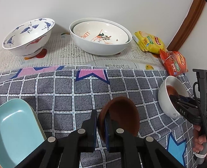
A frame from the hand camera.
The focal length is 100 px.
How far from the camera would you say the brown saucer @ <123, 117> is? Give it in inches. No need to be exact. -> 5
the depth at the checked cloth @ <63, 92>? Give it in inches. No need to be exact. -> 8
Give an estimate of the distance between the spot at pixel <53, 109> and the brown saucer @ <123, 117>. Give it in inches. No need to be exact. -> 5
